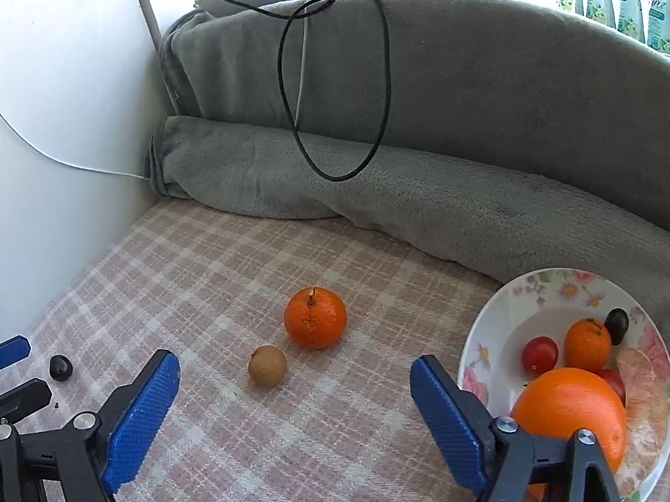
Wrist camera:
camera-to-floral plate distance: 167 mm
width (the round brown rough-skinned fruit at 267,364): 24 mm
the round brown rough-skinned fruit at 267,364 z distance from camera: 190 mm
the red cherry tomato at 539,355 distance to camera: 144 mm
